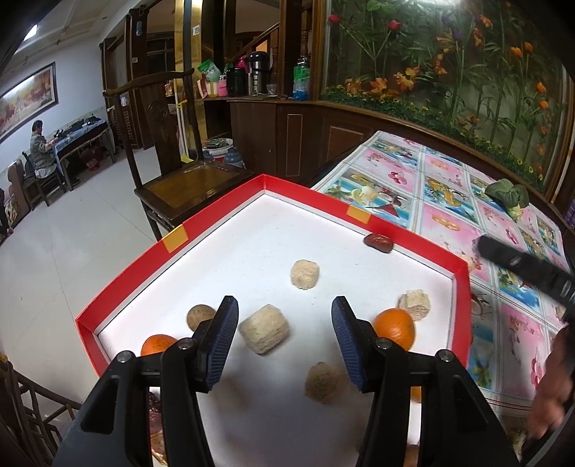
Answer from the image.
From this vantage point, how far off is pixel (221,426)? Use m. 0.098 m
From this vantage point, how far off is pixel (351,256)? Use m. 0.209 m
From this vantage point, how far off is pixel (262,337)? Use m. 0.126 m
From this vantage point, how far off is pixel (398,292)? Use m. 0.178 m
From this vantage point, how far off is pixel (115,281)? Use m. 0.142 m
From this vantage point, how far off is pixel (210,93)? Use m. 1.460 m
